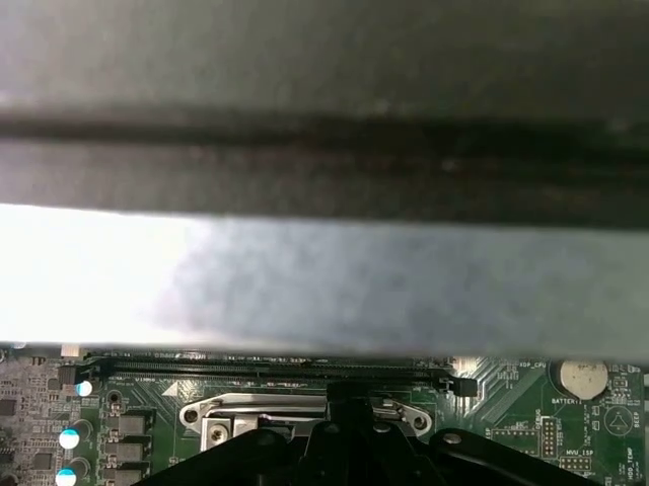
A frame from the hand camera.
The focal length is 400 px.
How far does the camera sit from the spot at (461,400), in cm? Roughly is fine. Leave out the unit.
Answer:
17
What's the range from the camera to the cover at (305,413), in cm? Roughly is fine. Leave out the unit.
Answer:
16
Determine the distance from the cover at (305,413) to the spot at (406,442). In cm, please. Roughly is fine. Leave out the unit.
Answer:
7
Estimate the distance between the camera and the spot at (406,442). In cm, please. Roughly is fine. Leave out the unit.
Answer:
10
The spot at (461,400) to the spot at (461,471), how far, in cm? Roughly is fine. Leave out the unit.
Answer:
7
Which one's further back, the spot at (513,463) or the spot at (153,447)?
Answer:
spot at (153,447)
